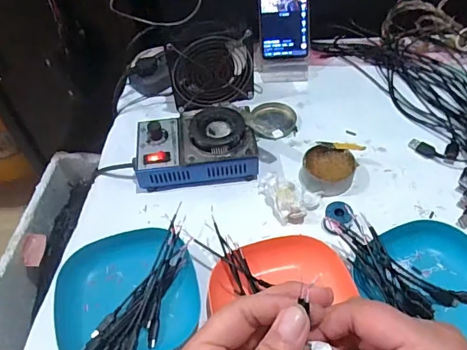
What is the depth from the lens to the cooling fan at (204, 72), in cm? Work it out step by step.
Edge pixels: (167, 65), (253, 65)
True size across the view ≈ 12.2 cm
Size in the image = 253 - 167 = 86 px
Focal length ≈ 430 px
Distance from the camera = focal length * true size / size in the image = 430 * 12.2 / 86 = 61.0 cm
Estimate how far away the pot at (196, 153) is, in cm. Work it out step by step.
Edge pixels: (135, 156), (256, 142)
True size across the view ≈ 15.6 cm
Size in the image = sqrt((256 - 135)^2 + (156 - 142)^2) = 122 px
Distance from the camera = focal length * true size / size in the image = 430 * 15.6 / 122 = 55.0 cm
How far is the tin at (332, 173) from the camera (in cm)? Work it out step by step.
Edge pixels: (299, 170), (355, 170)
True size across the view ≈ 7.0 cm
Size in the image = 355 - 299 = 56 px
Distance from the camera = focal length * true size / size in the image = 430 * 7.0 / 56 = 53.8 cm
